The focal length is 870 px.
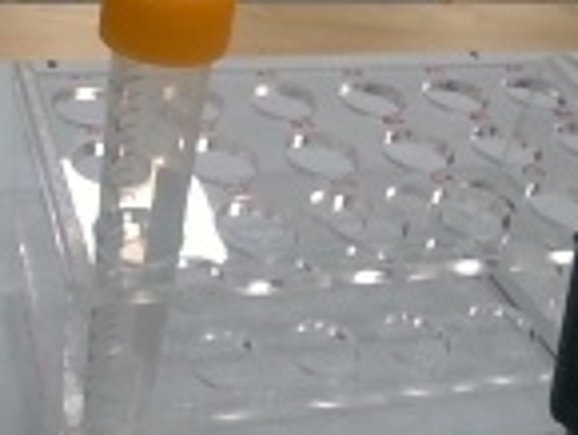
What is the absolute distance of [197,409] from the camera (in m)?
0.18

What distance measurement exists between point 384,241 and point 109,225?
0.188 feet

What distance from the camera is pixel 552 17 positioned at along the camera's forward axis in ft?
1.79

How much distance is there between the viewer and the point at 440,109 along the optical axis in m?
0.23

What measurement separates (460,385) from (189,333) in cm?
7.8

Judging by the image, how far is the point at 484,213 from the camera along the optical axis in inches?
7.65

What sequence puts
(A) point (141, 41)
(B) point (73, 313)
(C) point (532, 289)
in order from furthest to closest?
1. (C) point (532, 289)
2. (B) point (73, 313)
3. (A) point (141, 41)

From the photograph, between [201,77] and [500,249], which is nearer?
[201,77]

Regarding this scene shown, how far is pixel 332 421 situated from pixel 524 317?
0.160 feet

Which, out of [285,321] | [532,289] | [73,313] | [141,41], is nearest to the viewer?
[141,41]

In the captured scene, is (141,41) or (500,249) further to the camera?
(500,249)

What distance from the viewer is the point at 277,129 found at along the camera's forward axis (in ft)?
0.67

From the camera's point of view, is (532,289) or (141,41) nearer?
(141,41)

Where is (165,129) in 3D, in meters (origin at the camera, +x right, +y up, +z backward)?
(-0.020, 0.014, -0.141)

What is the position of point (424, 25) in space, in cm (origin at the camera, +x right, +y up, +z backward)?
(7.2, 10.5, -50.3)

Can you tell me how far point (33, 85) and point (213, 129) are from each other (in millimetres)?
43

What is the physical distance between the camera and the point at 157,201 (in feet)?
0.49

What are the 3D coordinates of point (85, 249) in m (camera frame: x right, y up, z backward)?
(-0.037, -0.006, -0.155)

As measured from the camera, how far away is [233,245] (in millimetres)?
167

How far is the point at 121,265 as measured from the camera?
0.505 ft

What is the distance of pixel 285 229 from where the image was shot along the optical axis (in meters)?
0.17

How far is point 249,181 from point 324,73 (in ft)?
0.19
